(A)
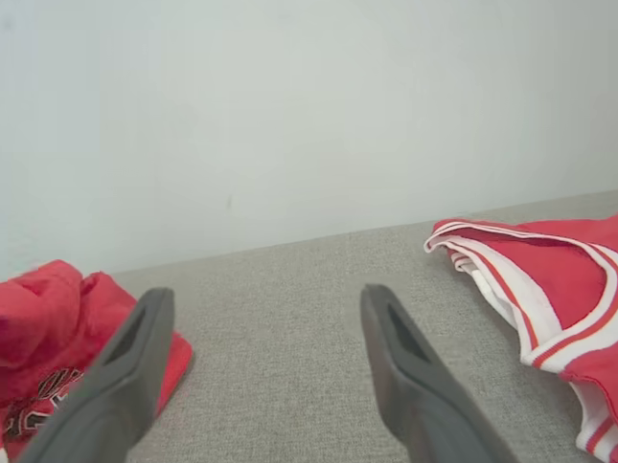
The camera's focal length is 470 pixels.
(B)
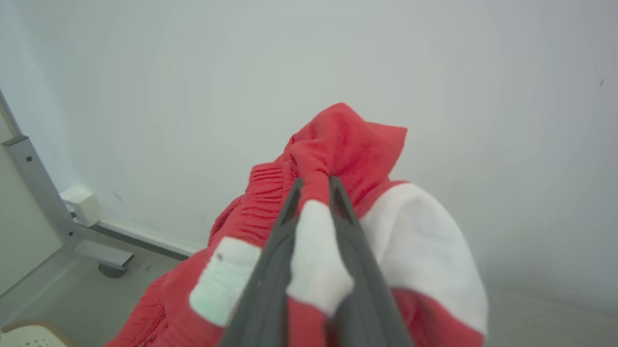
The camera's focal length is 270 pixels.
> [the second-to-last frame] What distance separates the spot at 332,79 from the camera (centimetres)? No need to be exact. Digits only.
54
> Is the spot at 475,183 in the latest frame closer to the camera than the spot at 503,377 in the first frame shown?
No
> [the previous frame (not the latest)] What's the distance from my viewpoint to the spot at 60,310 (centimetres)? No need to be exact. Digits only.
23
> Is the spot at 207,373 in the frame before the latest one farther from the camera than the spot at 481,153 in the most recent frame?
No
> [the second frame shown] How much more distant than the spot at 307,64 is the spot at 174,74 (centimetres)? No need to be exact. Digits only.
7
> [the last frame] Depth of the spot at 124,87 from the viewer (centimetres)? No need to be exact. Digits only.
50
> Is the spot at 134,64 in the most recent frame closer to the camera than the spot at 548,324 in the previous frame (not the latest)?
No
